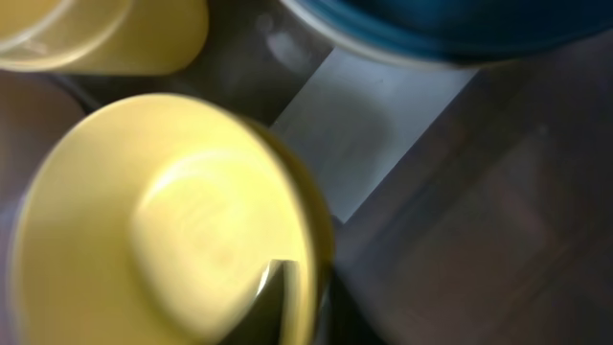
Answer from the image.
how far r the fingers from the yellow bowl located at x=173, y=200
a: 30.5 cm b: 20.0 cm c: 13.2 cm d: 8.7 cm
d: 8.7 cm
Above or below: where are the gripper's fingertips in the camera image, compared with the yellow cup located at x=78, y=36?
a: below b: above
a: below
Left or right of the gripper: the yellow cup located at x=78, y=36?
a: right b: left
b: left
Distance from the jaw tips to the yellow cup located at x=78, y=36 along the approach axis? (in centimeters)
1.8 cm
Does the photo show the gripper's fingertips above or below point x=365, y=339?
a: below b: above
b: above
